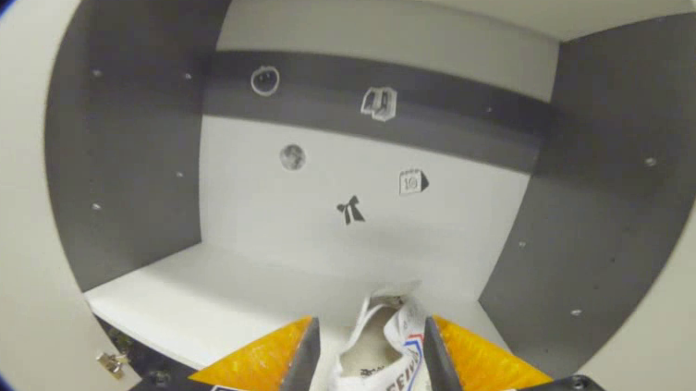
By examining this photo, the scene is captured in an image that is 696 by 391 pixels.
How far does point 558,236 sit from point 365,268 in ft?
0.971

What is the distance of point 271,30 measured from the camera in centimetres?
36.7

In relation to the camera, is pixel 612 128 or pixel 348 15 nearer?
pixel 612 128

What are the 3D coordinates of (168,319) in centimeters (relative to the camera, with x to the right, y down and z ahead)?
(-19.8, 14.7, 24.9)

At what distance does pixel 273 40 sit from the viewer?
1.219ft

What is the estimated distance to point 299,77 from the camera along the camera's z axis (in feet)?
1.264

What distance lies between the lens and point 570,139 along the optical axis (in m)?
0.266

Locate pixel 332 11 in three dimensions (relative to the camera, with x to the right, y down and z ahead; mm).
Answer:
(-29, -301, 348)

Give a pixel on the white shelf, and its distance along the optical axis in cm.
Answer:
(213,311), 29.2 cm

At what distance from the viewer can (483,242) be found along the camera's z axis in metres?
0.409

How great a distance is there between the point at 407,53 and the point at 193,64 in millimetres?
303

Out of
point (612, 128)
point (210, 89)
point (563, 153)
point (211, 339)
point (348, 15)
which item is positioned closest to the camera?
point (612, 128)

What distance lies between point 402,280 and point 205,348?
324 millimetres

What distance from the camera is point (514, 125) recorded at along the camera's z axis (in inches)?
13.77

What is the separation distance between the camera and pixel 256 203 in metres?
0.458

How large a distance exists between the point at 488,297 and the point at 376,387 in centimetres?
32.7

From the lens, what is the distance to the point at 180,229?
0.424 m

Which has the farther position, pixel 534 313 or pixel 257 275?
pixel 257 275
